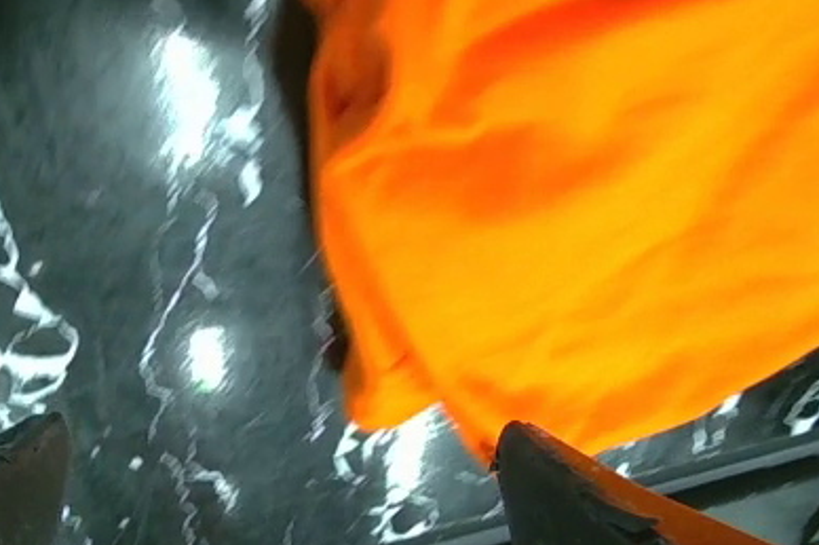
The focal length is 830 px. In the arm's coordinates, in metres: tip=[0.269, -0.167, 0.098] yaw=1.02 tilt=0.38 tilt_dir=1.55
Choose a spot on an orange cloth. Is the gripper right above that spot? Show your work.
Orange cloth: pixel (638, 96)
Where the gripper would land: (181, 202)
Gap right in the picture ≈ 0.103 m
Gap up in the picture ≈ 0.031 m
Picture right, in the arm's axes = (cos(yaw), sin(yaw)) = (cos(1.02), sin(1.02)) = (0.523, 0.852)
Picture up, in the arm's axes = (-sin(yaw), cos(yaw)) = (-0.852, 0.523)
Move = gap right × picture right + gap up × picture up = 0.103 × (0.523, 0.852) + 0.031 × (-0.852, 0.523) = (0.027, 0.104) m
Goal = tip + move = (0.269, -0.167) + (0.027, 0.104) = (0.296, -0.063) m
Distance to move = √(0.027² + 0.104²) = 0.107 m
Lined up (within 0.02 m)? 0.107 ≥ 0.02, so no
